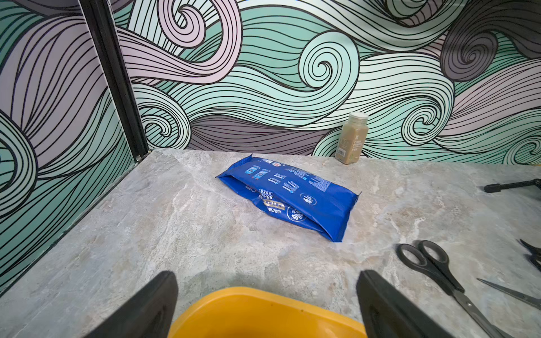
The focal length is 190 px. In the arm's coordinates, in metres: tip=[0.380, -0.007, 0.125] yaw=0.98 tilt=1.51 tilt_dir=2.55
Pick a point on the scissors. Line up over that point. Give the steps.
Scissors: pixel (431, 265)
Where the gripper would land: below the picture
Gap right in the picture ~ 0.212 m
Gap up in the picture ~ 0.095 m
Picture right, in the arm's axes = (cos(yaw), sin(yaw)) = (cos(0.98), sin(0.98)) = (0.557, 0.830)
Picture up, in the arm's axes = (-sin(yaw), cos(yaw)) = (-0.830, 0.557)
Move = gap right * picture right + gap up * picture up = 0.212 * (0.557, 0.830) + 0.095 * (-0.830, 0.557) = (0.039, 0.229) m
Goal = tip + move = (0.380, -0.007) + (0.039, 0.229) = (0.419, 0.222) m
Length of the move = sqrt(0.039**2 + 0.229**2) = 0.232 m
Lined up already (within 0.02 m)? 0.232 >= 0.02, so no
